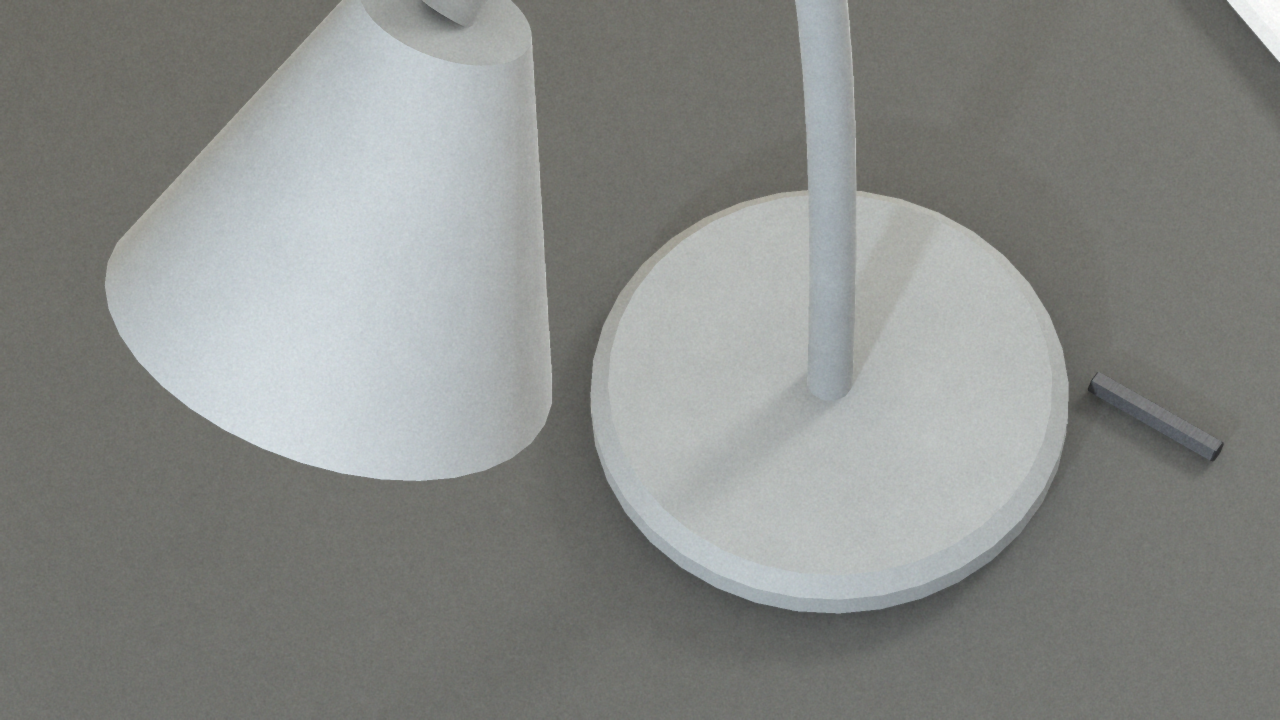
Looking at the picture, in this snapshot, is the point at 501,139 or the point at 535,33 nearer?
the point at 501,139

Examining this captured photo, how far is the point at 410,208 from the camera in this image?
1284 millimetres

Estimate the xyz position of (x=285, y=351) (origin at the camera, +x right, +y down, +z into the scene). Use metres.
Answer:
(-0.078, -0.002, 1.292)

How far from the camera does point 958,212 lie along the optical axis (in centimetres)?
171.1

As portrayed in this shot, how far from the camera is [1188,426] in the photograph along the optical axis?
1.665 m

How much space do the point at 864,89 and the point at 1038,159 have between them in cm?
5.7

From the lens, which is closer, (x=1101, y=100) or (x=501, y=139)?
(x=501, y=139)

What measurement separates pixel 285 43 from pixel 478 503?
169 mm

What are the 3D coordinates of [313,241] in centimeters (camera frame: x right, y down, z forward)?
(-7.2, -2.6, 128.7)

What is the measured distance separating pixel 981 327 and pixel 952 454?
4.3cm

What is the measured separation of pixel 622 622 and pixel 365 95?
0.387 meters

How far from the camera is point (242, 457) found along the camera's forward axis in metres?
1.669

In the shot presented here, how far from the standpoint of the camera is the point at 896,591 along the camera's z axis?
1631mm

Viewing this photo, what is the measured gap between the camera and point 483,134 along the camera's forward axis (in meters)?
1.286

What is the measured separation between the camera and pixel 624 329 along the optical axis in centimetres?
167.0

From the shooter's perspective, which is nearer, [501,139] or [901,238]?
[501,139]

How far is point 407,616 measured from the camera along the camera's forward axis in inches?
64.65

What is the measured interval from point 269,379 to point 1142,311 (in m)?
0.460

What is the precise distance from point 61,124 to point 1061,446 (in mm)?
314

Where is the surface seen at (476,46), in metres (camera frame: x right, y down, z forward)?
(-0.036, -0.069, 1.286)

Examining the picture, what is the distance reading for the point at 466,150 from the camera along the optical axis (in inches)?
50.57
